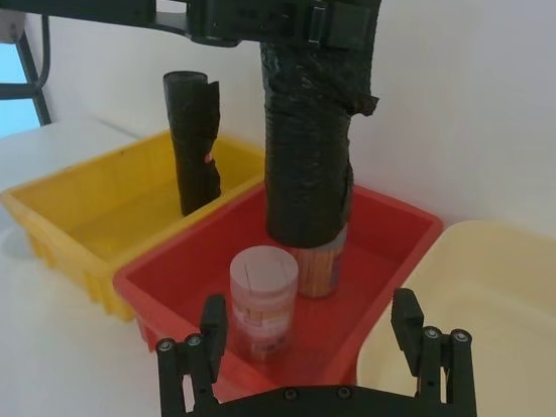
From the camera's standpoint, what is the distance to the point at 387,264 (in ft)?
1.310

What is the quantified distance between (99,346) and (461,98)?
1.190 ft

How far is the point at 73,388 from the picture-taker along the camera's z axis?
11.62 inches

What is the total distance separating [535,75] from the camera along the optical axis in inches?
11.29

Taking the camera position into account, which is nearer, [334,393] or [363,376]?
[334,393]

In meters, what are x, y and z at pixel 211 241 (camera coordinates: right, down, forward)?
(-0.059, 0.029, 0.352)

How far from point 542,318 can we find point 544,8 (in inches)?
9.44

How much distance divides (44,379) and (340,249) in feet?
0.816

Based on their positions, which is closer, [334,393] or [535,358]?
[334,393]

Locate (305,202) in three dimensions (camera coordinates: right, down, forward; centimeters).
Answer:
(1.6, -0.4, 23.7)

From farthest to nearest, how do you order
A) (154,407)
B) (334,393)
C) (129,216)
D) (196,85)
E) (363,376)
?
(129,216)
(196,85)
(154,407)
(363,376)
(334,393)

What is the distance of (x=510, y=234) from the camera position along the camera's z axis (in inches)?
12.94

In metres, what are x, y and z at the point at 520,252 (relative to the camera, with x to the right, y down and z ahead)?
(0.205, 0.038, 0.328)

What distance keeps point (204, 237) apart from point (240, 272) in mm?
93

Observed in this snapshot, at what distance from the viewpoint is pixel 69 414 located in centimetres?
27.9

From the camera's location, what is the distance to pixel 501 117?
1.036 feet

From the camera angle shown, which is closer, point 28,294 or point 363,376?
point 363,376

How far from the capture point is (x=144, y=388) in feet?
0.936

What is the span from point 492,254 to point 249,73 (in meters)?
0.319

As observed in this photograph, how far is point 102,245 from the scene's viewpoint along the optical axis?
42.8cm

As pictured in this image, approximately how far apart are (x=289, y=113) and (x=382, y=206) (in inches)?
8.48

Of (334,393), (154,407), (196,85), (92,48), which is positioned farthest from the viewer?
(92,48)

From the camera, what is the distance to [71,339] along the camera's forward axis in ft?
1.077
